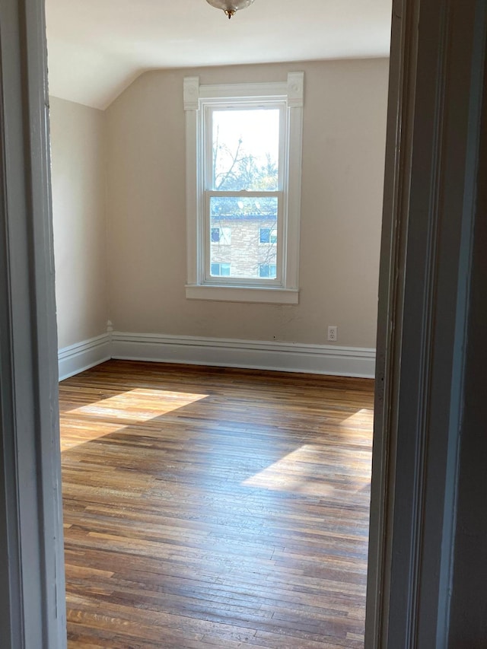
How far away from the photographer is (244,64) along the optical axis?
4.74 m

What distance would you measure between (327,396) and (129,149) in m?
2.74

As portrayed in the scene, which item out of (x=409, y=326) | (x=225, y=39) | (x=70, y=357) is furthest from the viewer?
(x=70, y=357)

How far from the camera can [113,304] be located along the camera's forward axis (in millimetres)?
5430

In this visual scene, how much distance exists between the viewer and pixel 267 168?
4.91 meters

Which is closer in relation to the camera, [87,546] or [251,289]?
[87,546]

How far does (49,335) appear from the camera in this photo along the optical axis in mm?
1332

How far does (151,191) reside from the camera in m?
5.14

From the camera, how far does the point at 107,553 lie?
2.32 m

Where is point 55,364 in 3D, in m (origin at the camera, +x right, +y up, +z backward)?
(-0.44, -0.10, -1.38)

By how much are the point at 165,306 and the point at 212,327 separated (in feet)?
1.57

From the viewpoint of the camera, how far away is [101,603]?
2008 millimetres

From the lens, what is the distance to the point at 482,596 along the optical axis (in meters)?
1.08

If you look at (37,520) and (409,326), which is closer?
(409,326)

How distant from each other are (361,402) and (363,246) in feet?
4.33

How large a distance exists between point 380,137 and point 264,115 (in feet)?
3.22

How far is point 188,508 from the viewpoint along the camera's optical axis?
106 inches

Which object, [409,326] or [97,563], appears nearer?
[409,326]

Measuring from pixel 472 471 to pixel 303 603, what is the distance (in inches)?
47.4

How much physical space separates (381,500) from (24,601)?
830 millimetres

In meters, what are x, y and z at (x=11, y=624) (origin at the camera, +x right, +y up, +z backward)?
(-0.52, -0.67, -1.31)

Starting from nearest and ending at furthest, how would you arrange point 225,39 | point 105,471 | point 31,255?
point 31,255
point 105,471
point 225,39

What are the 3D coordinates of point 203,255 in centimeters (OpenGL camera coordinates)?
(-35, 61, -516)
